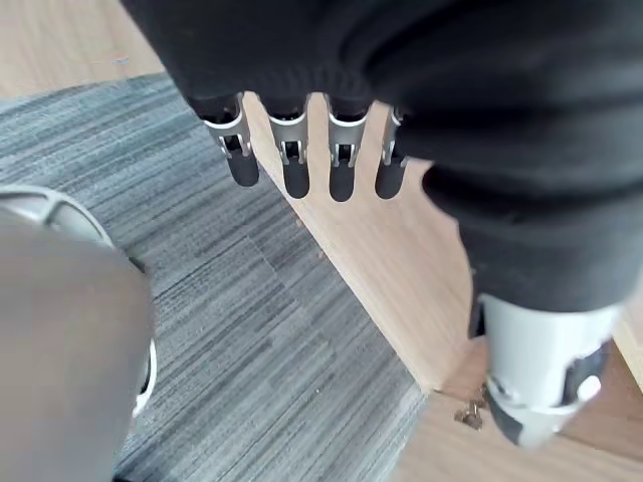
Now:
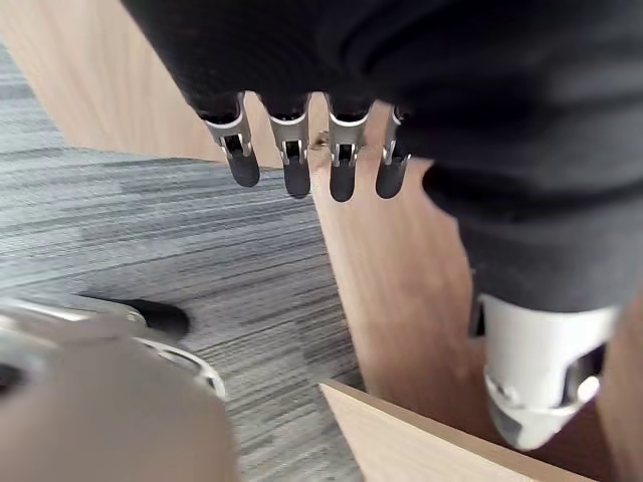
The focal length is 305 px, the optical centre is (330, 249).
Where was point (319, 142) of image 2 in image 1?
hidden
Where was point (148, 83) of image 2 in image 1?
out of view
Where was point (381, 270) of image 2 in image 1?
[315, 157]
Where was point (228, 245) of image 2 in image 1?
[144, 181]
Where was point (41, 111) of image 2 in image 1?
out of view
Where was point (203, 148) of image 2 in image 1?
[55, 71]
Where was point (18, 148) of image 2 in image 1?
out of view
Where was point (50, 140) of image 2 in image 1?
out of view
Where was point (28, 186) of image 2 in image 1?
out of view
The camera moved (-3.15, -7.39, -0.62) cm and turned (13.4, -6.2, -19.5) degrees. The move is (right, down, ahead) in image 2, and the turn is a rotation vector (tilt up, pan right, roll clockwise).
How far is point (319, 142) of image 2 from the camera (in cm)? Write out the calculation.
Match in image 1: hidden, so can't triangulate
Depth ≈ 54.5 cm
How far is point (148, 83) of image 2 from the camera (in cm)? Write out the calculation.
Match in image 1: out of view, so can't triangulate
Depth ≈ 37.6 cm
